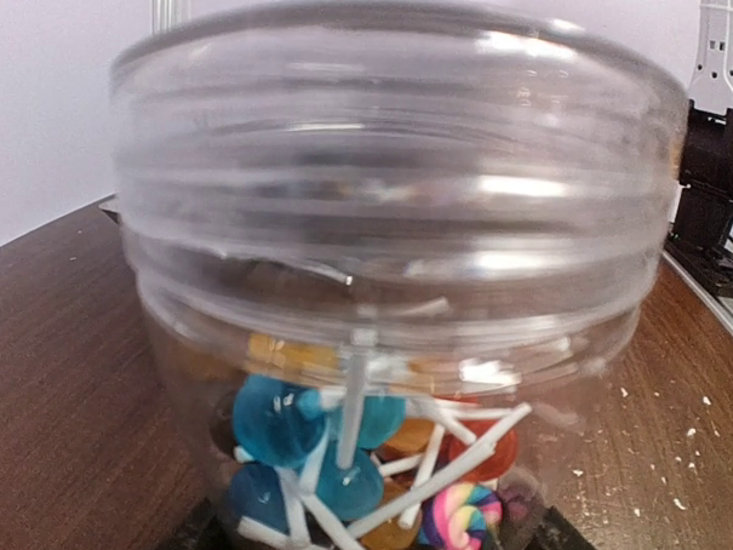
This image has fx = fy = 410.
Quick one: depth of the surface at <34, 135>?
Looks like 15.2in.
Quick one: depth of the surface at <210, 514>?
Looks like 2.8in.
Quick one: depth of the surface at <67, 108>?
Looks like 17.0in.
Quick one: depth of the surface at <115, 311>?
Looks like 9.0in.
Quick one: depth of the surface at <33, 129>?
Looks like 15.1in.
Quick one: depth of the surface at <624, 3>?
Looks like 16.0in.
